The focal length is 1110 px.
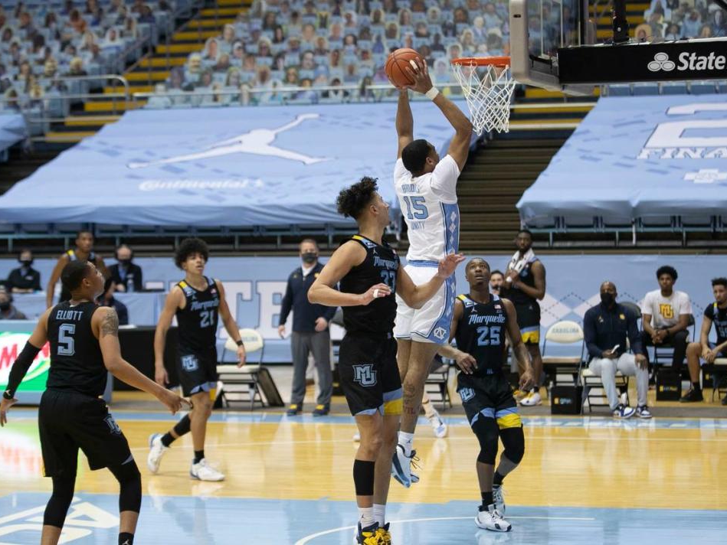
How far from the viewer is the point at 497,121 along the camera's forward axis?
391 inches

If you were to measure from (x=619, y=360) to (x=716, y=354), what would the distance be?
1570 millimetres

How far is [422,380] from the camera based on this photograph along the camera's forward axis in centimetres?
759

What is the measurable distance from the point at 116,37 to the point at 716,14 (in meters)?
19.9

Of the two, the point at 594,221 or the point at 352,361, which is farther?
the point at 594,221

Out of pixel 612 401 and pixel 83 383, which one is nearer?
pixel 83 383

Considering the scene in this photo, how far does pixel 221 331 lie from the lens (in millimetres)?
17422

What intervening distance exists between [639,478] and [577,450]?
1483 millimetres

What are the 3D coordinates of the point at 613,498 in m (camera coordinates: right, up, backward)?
(1.97, -1.79, -8.80)

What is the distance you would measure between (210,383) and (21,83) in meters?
16.4

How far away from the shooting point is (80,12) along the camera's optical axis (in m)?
27.5

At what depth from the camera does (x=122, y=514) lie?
6.36m

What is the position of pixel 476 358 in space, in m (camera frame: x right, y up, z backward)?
(0.82, -0.63, -8.09)

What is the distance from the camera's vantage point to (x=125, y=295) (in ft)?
55.2

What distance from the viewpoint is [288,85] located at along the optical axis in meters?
21.9

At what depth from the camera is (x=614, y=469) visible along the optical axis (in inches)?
396

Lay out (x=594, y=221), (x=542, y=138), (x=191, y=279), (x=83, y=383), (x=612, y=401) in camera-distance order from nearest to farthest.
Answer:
(x=83, y=383) < (x=191, y=279) < (x=612, y=401) < (x=594, y=221) < (x=542, y=138)

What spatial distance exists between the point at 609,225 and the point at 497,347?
10.00 meters

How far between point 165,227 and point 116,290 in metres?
3.65

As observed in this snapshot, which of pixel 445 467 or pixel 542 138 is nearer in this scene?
pixel 445 467

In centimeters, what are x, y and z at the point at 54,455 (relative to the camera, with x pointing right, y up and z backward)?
(-177, -105, -640)

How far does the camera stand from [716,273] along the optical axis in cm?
1564

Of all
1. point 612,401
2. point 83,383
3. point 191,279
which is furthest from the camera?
point 612,401
